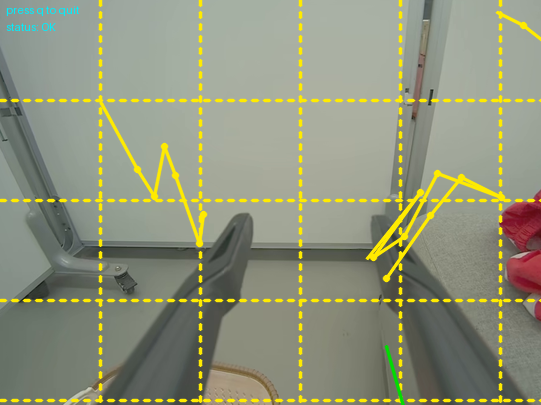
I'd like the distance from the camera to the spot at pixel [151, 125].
approx. 30.7 inches
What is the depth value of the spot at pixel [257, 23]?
approx. 25.0 inches
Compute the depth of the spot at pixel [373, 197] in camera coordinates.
approx. 30.4 inches
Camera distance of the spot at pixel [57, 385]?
approx. 25.6 inches
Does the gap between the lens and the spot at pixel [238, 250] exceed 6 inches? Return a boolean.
false
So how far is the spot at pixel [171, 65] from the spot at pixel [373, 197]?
approx. 23.3 inches
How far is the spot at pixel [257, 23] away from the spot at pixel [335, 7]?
approx. 6.6 inches
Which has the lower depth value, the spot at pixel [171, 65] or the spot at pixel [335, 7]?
the spot at pixel [335, 7]
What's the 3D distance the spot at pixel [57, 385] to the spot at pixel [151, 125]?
approx. 24.1 inches
